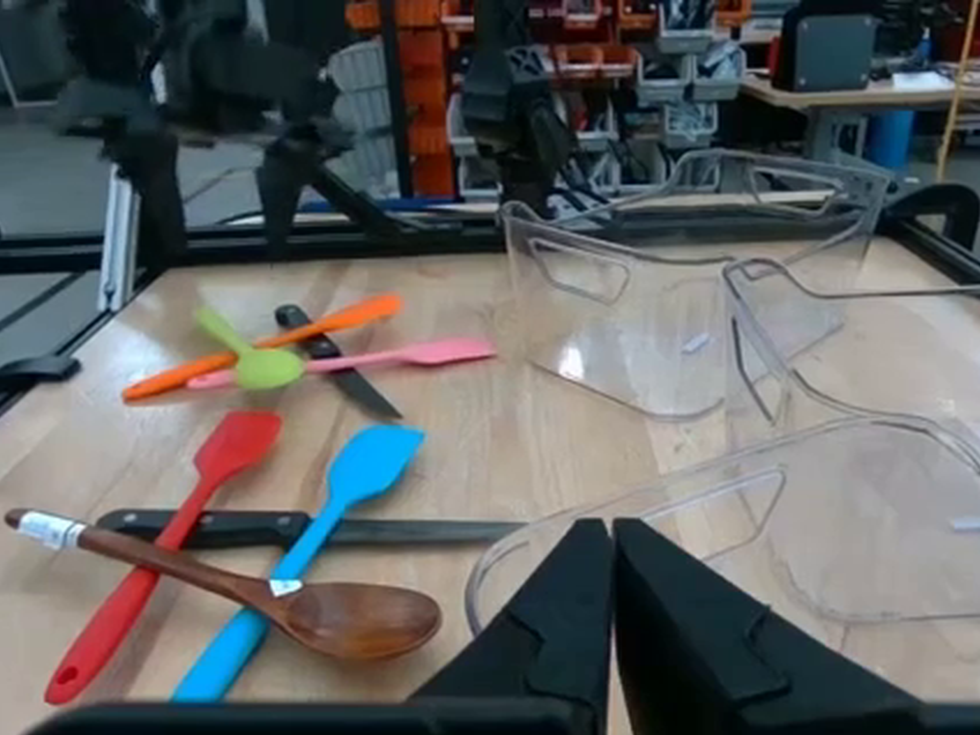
Query: Horizontally, does moving the gripper right lead toward the pink utensil at (449,350)? (yes/no)
Result: No.
Query: If I jog the gripper right, will it be heading toward the black-handled knife at (229,530)? (yes/no)
Result: No.
Query: Would you say the brown wooden spoon at (361,622) sits to the left of the gripper? (yes/no)
Result: Yes.
Query: Moving left or right — which one takes the gripper away from the red spatula at (239,442)?
Result: Right.
Query: So if the arm pushes the gripper 0.52 metres forward, do the fingertips end up past the black-handled knife at (229,530) or not? (yes/no)
Result: Yes.
Query: Which way in the image, up or down, should the robot move the red spatula at (239,442) to put it at the brown wooden spoon at (361,622)?
Result: Down.
